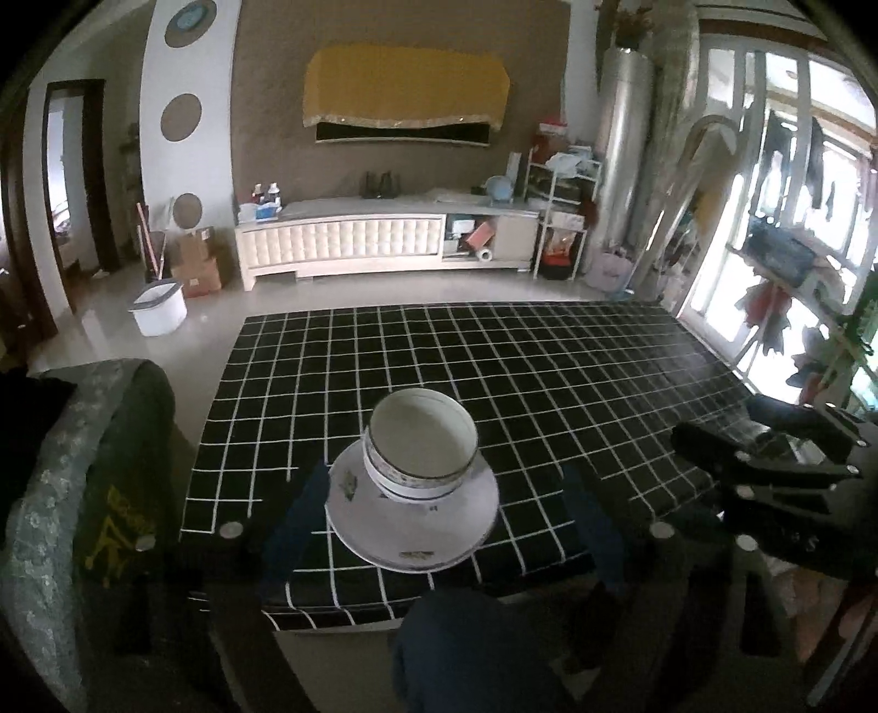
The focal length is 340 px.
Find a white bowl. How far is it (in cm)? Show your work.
Pixel: (418, 439)
Opposite edges: (371, 415), (471, 465)
Span in the image = sqrt((471 - 371)^2 + (465 - 415)^2) = 112 px
Real span ≈ 8.4 cm
Distance from the camera = focal length * real span / span in the image = 340 * 8.4 / 112 = 25.5 cm
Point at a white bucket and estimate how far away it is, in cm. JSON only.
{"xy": [159, 307], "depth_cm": 113.1}
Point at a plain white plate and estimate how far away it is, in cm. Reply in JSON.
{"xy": [394, 536], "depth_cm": 25.8}
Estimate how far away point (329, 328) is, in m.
0.607
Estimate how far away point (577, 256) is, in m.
1.837
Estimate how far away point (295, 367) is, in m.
0.511
